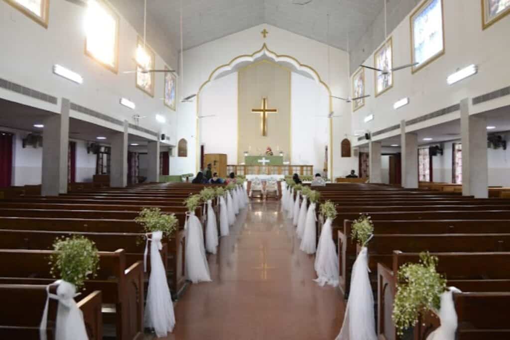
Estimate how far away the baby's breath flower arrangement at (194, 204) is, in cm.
414.1
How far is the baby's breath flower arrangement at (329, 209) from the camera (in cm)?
402.0
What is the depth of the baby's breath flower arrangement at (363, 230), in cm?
275.2
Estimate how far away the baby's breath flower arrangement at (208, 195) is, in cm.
543.8
